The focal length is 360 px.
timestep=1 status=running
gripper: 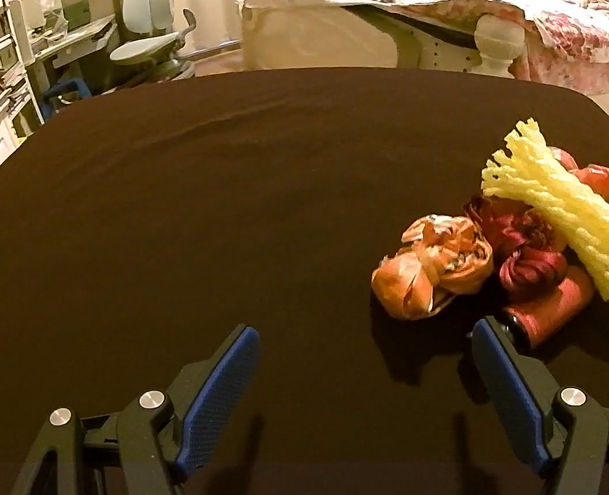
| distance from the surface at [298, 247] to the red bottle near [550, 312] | 127 millimetres |
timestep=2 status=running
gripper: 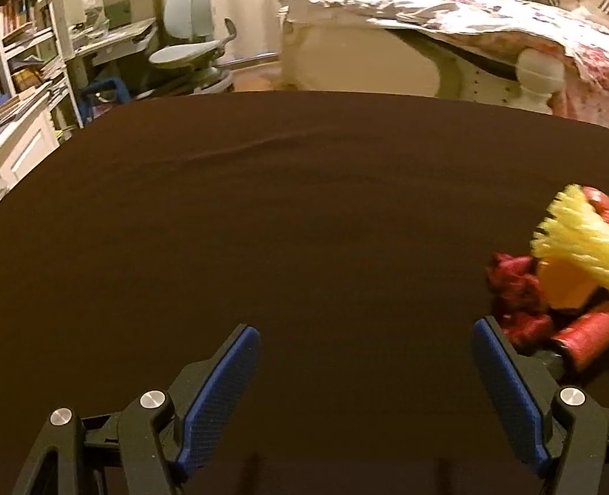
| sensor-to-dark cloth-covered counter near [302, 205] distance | 248 millimetres |
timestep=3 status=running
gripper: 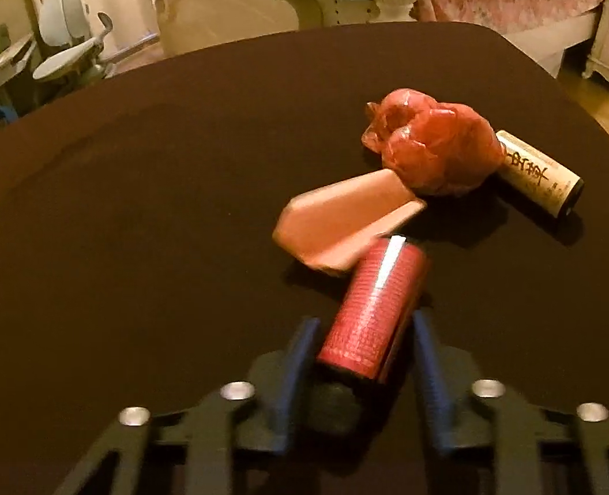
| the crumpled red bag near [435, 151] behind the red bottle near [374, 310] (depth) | 28 millimetres |
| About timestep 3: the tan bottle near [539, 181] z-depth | 132 millimetres |
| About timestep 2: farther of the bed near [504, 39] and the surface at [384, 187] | the bed near [504, 39] |
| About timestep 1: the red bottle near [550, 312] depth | 117 millimetres |
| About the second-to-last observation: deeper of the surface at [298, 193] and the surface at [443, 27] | the surface at [443, 27] |
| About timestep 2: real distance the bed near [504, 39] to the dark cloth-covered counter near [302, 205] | 547 millimetres |
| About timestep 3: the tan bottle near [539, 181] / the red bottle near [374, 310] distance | 101 millimetres |
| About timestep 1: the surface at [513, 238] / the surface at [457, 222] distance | 26 millimetres |
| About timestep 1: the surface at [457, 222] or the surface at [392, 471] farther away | the surface at [457, 222] |
